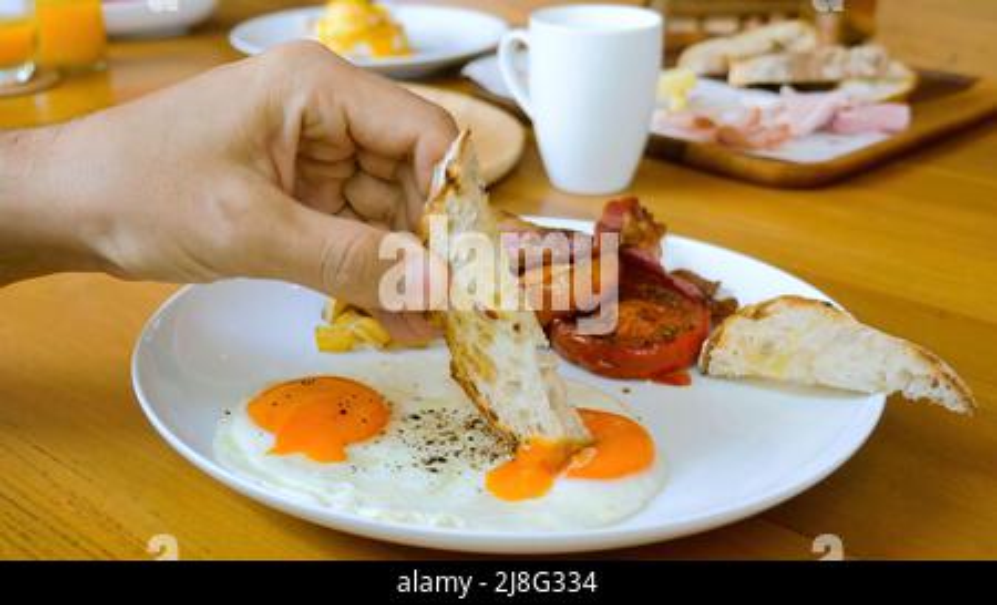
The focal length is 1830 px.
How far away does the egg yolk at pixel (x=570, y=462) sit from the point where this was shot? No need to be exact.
62 centimetres.

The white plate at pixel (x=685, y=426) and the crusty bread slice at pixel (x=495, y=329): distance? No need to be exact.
9 centimetres.

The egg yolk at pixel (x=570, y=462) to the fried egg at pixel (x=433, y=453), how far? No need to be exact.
5 centimetres.

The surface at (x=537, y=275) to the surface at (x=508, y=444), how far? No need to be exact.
12 centimetres.

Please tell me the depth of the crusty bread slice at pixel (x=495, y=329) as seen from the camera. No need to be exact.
63 centimetres.

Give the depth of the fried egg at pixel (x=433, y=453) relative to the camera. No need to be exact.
64 centimetres.

